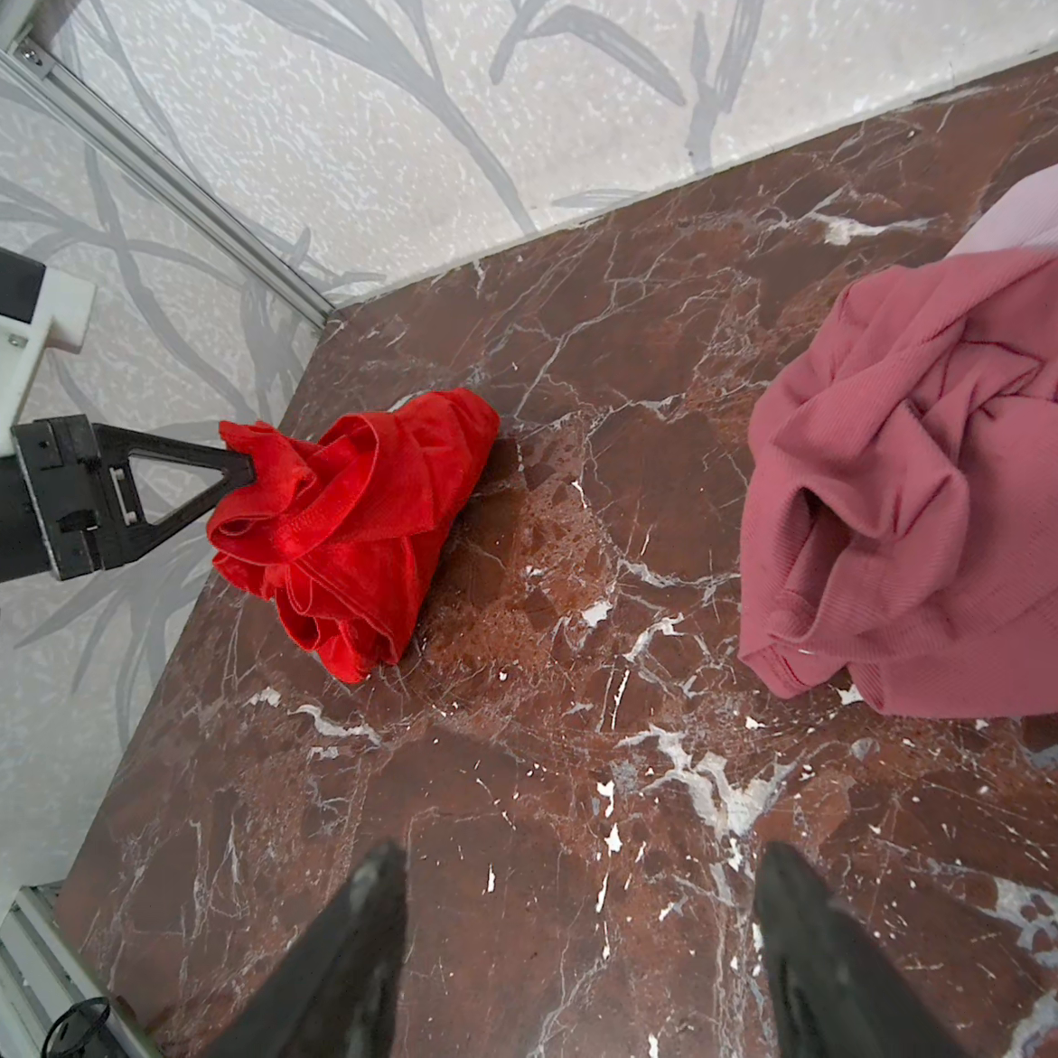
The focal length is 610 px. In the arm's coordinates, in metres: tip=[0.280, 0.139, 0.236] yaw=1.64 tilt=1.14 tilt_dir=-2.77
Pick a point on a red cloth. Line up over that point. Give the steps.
Red cloth: pixel (966, 558)
Going straight down, the gripper lands at: (860, 915)
Offset right in the picture ≈ 0.077 m
Offset up in the picture ≈ 0.105 m
Picture right, in the arm's axes = (cos(yaw), sin(yaw)) = (cos(1.64), sin(1.64)) = (-0.069, 0.998)
Picture up, in the arm's axes = (-sin(yaw), cos(yaw)) = (-0.998, -0.069)
Move = offset right * picture right + offset up * picture up = 0.077 * (-0.069, 0.998) + 0.105 * (-0.998, -0.069) = (-0.110, 0.070) m
Goal = tip + move = (0.280, 0.139) + (-0.110, 0.070) = (0.170, 0.209) m
Length of the move = sqrt((-0.110)^2 + 0.070^2) = 0.130 m
Lined up before the move (within 0.02 m)? 0.130 >= 0.02, so no
